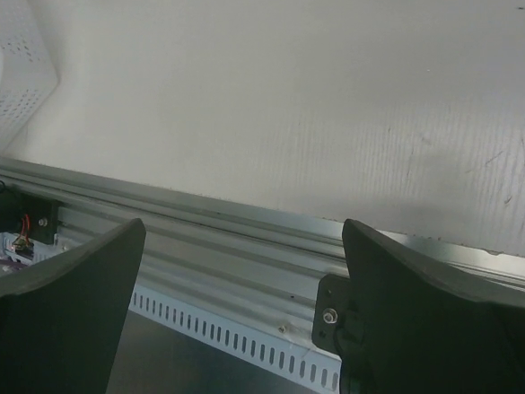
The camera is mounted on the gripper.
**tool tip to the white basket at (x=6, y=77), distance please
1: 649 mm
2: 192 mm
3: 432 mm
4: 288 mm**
3

